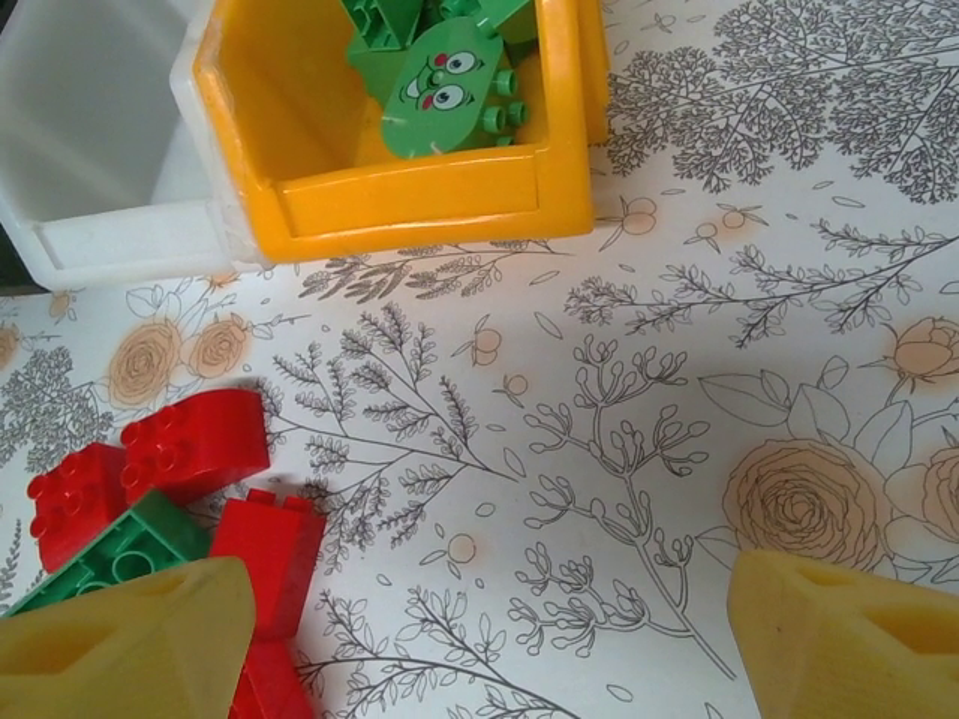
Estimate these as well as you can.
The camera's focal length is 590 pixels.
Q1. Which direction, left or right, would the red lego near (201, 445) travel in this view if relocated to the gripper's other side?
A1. Right.

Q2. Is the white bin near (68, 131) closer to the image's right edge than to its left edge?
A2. No.

